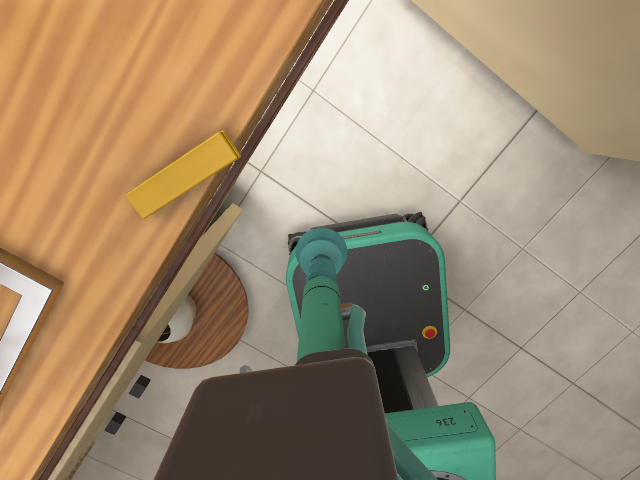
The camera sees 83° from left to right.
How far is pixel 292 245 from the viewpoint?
124.0 centimetres

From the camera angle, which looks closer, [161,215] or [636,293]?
[161,215]

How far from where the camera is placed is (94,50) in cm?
31.1

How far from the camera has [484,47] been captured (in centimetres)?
101.3

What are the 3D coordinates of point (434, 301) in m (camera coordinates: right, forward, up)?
(0.362, 1.151, -0.195)

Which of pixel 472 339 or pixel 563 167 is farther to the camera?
pixel 472 339

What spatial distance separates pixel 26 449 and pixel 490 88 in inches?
55.10

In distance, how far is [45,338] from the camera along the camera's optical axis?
40.8 cm

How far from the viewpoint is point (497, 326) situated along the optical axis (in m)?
1.487

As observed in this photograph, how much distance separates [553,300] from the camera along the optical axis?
4.751 ft

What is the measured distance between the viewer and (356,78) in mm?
1173

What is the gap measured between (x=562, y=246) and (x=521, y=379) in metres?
0.617

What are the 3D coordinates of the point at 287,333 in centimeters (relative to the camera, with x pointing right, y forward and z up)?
(-13.3, 149.4, -38.4)

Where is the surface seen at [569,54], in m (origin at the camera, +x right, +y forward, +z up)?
(0.533, 0.778, 0.397)

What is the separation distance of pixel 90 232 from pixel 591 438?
220.5cm

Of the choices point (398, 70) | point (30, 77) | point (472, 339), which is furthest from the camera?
point (472, 339)

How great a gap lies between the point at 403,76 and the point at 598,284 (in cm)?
110.9

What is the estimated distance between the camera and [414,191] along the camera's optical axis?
1.298m

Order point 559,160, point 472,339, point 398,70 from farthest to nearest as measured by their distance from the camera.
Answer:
1. point 472,339
2. point 559,160
3. point 398,70

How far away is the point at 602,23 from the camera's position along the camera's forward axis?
63.3 cm

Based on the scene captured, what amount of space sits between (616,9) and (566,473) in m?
2.046

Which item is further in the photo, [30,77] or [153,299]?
[153,299]

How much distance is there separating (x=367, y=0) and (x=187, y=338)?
1.357 meters
